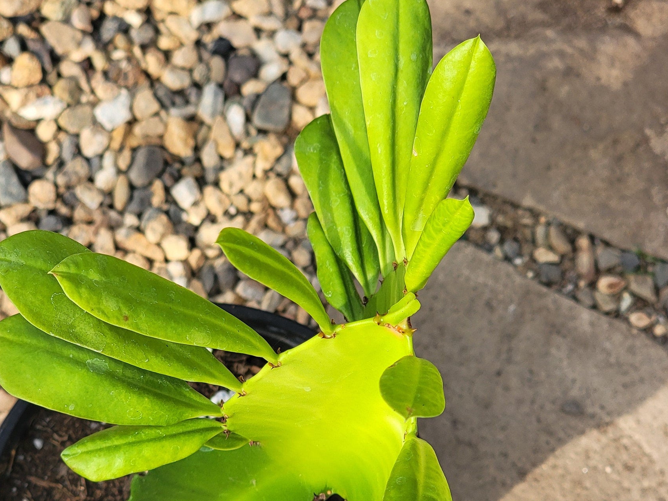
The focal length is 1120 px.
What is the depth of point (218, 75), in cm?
61.8
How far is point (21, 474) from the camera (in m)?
0.496
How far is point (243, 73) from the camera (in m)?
0.617
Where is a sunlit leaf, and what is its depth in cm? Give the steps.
Location: (352, 120)
Endpoints: (333, 12), (384, 272)
Apparent size = sqrt((384 - 333)^2 + (272 - 12)^2) = 265 px
Actual size: about 9.8 cm
Depth = focal length * actual size / apparent size = 1120 * 9.8 / 265 = 41.4 cm
